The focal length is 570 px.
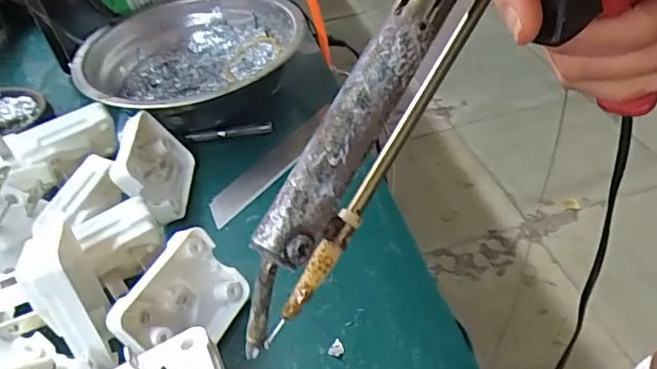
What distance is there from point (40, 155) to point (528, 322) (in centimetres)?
97.9

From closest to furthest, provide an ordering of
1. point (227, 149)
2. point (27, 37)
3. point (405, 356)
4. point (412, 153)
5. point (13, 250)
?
point (405, 356) → point (13, 250) → point (227, 149) → point (27, 37) → point (412, 153)

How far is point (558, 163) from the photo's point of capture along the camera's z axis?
1.203m

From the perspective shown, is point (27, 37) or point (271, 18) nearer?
point (271, 18)

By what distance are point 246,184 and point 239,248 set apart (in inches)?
1.67

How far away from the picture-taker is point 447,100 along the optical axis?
1644 mm

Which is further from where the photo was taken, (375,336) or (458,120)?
(458,120)

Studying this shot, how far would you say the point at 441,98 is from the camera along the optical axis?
1.641 m

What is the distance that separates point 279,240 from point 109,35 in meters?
0.297

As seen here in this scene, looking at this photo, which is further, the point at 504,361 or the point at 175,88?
the point at 504,361

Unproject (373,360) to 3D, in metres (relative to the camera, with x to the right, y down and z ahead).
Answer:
(0.017, 0.065, 0.206)

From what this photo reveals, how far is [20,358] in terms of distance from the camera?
0.189m

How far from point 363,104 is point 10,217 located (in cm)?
18.0

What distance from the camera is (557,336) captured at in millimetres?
1022

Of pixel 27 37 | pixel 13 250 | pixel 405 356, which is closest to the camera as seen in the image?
pixel 405 356

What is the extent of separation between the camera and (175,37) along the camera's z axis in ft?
1.270

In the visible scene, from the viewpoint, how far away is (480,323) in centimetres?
103.3

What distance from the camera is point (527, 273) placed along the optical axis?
112.2 centimetres

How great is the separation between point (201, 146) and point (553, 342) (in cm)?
89.7

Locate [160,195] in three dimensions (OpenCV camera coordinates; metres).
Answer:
(-0.080, 0.005, 0.276)

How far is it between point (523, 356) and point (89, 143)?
90.3cm

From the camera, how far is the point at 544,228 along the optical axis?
47.11 inches

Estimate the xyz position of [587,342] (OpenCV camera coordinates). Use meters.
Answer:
(0.491, 0.299, 1.043)
